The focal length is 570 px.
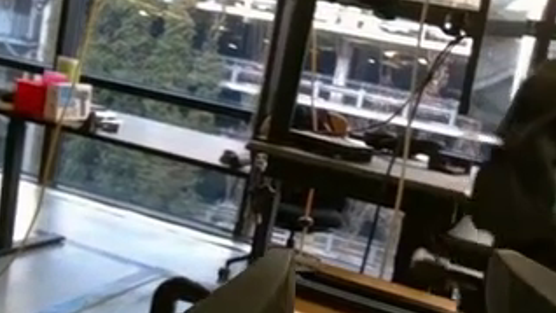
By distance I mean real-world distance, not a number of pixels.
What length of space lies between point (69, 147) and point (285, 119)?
3.180 metres

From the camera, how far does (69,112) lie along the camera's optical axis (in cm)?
233.2

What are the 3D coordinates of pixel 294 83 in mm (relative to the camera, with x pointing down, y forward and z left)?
(-151, 1181, -37)

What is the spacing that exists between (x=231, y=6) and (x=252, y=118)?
2.363 ft

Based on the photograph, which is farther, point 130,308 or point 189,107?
point 189,107

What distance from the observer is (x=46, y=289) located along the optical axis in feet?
8.631

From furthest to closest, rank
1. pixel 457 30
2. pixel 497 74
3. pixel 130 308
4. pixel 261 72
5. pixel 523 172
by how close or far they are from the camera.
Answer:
pixel 261 72, pixel 130 308, pixel 457 30, pixel 497 74, pixel 523 172

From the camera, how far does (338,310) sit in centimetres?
73.0

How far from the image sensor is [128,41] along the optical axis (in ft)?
12.732

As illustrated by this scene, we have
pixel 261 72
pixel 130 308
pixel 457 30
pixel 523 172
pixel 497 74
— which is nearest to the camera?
pixel 523 172

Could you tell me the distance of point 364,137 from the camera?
1425 millimetres

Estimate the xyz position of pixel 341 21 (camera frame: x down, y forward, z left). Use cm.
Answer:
(-82.1, 346.0, -39.6)

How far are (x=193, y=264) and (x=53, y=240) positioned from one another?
792 millimetres

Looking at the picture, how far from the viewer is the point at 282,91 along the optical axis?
1186 millimetres

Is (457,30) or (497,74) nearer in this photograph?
(497,74)

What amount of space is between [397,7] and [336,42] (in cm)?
228.5

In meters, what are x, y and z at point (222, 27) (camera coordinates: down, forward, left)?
(-0.823, 3.677, 0.341)

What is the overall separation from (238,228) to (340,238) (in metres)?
0.802

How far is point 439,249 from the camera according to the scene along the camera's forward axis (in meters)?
1.004

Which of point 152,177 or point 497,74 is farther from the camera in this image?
point 152,177

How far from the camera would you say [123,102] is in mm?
3942

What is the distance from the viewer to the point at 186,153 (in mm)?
2162

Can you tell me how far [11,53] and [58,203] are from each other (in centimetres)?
114.7
